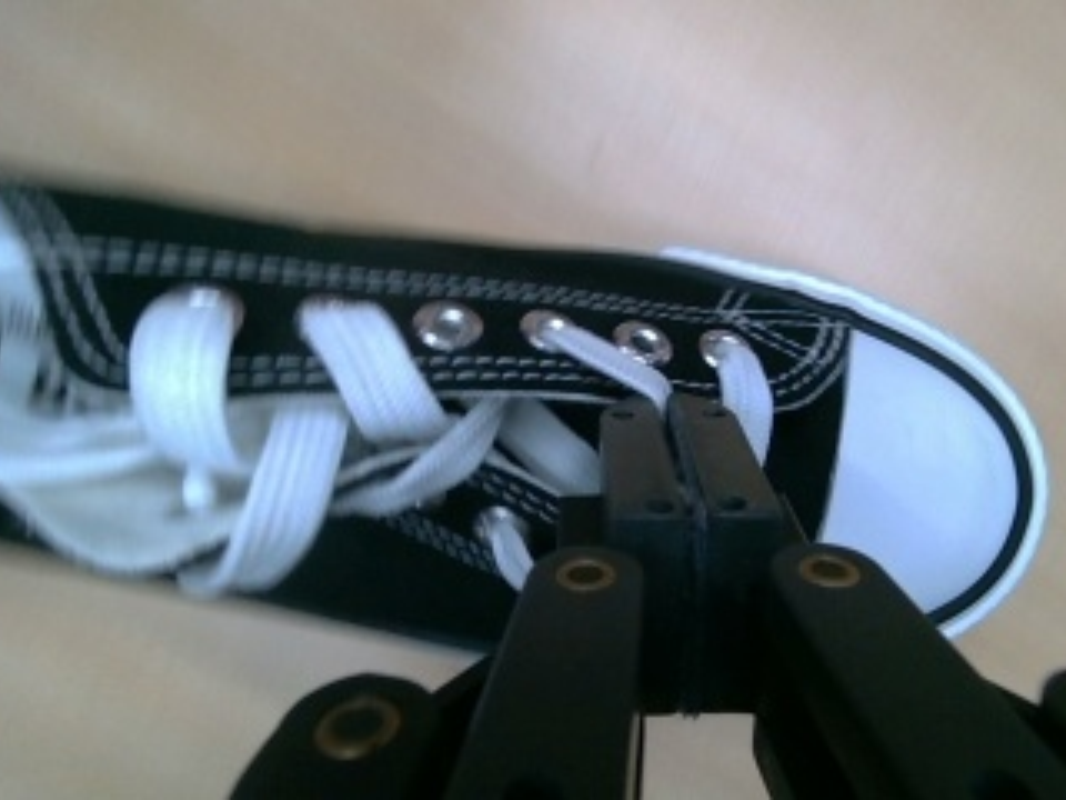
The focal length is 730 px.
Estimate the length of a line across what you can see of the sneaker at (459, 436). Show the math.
Real size ~ 7.6 cm
Edges: (436, 639), (481, 248)
Apparent size = sqrt((481 - 436)**2 + (639 - 248)**2) = 394 px
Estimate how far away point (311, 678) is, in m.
0.168
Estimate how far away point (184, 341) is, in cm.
10.0
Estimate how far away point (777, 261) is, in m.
0.183
